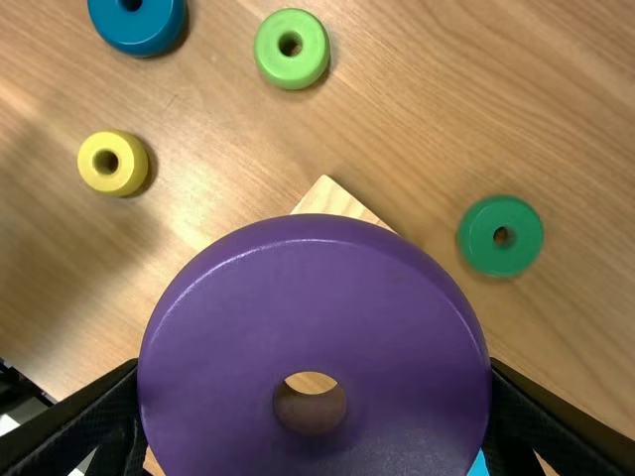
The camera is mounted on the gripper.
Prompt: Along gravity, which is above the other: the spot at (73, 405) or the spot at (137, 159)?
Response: The spot at (73, 405).

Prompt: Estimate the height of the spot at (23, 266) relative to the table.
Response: Roughly 0.0 centimetres.

